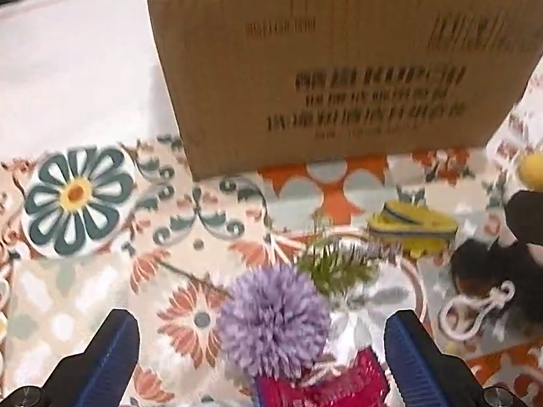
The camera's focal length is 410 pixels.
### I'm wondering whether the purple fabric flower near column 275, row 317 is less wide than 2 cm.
no

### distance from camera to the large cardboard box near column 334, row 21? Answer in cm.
around 17.5 cm

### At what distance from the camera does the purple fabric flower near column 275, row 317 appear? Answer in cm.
around 18.4 cm

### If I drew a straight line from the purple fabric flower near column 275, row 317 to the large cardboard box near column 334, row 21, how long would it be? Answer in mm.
around 139 mm

